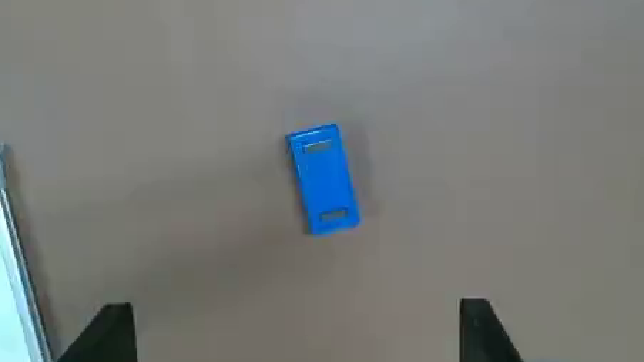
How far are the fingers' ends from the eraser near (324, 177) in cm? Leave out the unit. 40.8
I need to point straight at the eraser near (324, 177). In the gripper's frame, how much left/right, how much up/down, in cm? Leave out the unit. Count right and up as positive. [-0.1, -6.0]
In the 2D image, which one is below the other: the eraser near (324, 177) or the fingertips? the fingertips
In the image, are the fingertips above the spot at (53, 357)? yes
